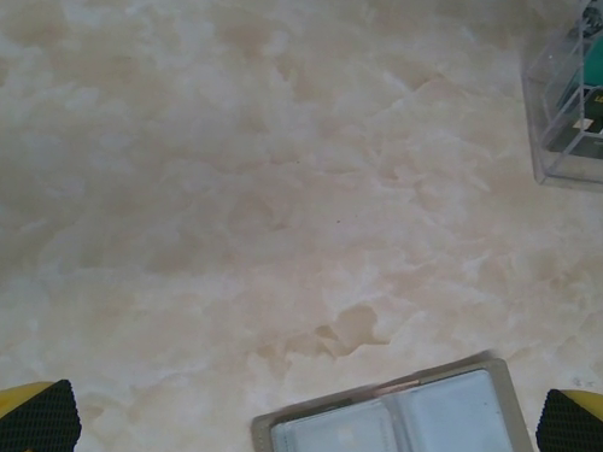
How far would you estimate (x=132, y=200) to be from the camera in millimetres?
282

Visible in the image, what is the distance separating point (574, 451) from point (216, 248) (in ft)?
0.74

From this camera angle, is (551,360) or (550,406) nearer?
(550,406)

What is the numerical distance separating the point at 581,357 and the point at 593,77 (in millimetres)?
193

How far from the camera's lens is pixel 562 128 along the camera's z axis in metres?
0.34

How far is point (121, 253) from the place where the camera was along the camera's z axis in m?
0.27

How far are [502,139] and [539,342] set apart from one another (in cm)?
14.9

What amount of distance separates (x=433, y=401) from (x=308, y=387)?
0.07m

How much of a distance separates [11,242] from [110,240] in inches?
2.04

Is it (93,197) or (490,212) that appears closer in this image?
(93,197)

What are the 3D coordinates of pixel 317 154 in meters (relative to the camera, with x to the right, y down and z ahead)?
(0.011, -0.047, 0.317)

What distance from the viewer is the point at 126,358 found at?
0.833 feet

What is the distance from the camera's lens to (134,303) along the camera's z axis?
264mm

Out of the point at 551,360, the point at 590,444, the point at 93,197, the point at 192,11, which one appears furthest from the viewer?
the point at 192,11

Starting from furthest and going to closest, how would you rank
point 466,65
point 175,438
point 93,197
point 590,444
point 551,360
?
point 466,65 → point 551,360 → point 93,197 → point 175,438 → point 590,444

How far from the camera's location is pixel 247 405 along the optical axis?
10.19 inches

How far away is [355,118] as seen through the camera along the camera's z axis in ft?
1.09

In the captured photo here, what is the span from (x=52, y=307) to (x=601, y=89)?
36.5cm

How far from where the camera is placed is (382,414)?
262mm

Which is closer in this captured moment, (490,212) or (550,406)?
(550,406)

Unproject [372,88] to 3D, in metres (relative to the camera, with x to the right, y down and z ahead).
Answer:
(0.051, -0.099, 0.343)

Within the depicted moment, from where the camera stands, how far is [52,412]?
3.40 inches

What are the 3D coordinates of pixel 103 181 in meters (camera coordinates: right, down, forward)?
(-0.117, -0.026, 0.282)
